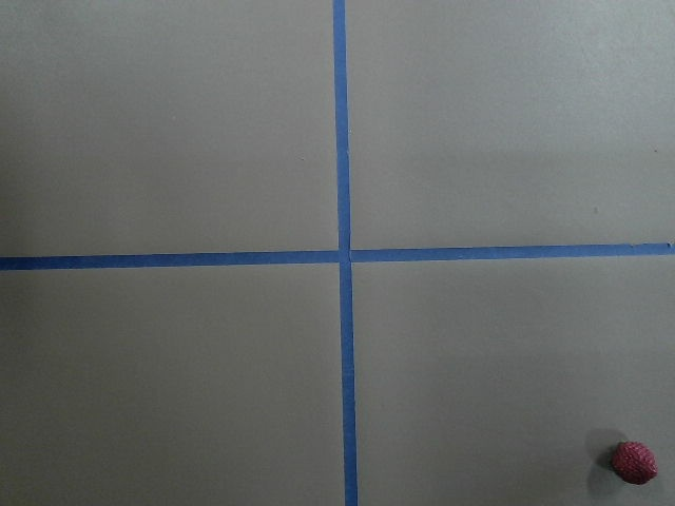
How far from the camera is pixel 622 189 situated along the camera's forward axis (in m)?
0.399

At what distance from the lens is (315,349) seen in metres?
0.386

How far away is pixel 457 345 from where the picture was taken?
39.0 cm

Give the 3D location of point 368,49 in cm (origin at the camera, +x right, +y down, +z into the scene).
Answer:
(2.5, -16.8, 39.8)

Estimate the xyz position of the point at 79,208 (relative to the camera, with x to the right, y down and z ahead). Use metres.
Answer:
(-0.203, -0.038, 0.386)

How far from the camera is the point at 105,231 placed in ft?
1.266

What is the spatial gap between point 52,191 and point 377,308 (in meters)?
0.272

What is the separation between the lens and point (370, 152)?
1.294 feet

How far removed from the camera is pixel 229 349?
0.385 m

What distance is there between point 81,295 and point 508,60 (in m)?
0.390

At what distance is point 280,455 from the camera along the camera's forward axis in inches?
15.03

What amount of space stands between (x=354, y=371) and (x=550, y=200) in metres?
0.209

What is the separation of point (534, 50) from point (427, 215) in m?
0.163

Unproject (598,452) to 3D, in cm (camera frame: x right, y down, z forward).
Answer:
(20.7, 15.7, 38.8)

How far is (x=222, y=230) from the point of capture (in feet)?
1.274

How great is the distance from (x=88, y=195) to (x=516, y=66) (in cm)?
35.9

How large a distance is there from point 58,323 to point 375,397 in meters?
0.255

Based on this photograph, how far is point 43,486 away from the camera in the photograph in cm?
37.6
